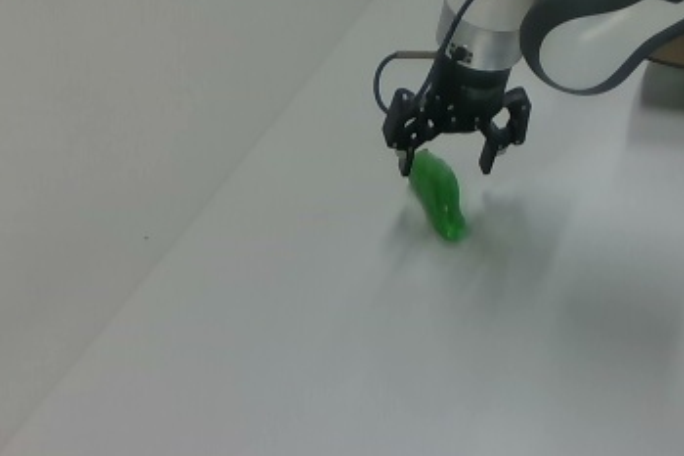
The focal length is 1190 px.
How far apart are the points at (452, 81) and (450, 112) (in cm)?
5.1
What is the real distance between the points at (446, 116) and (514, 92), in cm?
8.0
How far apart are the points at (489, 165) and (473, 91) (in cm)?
14.0
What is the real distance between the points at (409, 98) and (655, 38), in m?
0.291
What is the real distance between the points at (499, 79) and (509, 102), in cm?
7.1
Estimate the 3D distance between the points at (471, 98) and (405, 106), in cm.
6.9
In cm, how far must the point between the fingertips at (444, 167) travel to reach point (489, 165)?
4.8
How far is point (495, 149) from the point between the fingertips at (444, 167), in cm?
5.9
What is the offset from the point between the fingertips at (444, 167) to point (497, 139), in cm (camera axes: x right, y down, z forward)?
5.3, -2.6, -3.4
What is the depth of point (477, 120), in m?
1.218
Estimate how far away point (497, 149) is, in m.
1.269
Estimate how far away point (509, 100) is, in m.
1.227
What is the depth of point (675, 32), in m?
0.975
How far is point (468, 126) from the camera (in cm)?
123.4
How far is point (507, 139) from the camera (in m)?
1.266
